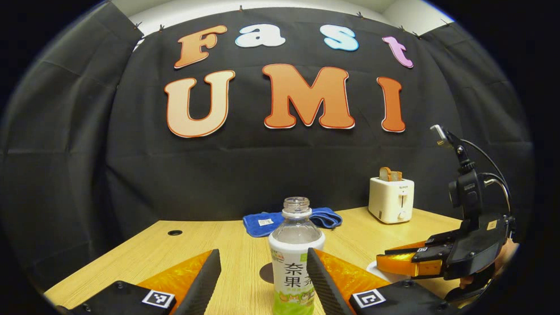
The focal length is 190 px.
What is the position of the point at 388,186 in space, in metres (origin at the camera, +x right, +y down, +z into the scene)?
(0.395, 0.105, 0.562)

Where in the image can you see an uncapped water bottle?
(293,268)

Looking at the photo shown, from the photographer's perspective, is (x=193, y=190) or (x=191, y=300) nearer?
(x=191, y=300)

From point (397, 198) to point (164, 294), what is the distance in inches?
26.97

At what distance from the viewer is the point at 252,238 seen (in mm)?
515

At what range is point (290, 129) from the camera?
69.5 centimetres

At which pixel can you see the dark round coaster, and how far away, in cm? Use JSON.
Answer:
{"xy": [267, 273], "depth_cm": 31.0}

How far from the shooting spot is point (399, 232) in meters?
0.449

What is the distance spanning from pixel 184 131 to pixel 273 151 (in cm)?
37.5

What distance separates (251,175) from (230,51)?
0.667 metres

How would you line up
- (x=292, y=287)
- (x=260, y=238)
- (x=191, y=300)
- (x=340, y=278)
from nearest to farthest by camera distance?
(x=191, y=300) → (x=340, y=278) → (x=292, y=287) → (x=260, y=238)

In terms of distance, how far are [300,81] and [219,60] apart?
387 mm

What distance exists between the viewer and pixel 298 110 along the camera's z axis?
2.285ft

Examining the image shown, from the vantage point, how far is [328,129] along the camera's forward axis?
0.717m

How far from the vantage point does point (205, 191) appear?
661 mm

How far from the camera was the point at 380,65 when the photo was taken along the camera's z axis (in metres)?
0.772

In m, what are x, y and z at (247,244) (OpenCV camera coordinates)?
(-0.091, 0.284, 0.460)

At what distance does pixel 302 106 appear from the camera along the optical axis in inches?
27.51

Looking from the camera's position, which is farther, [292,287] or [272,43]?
[272,43]
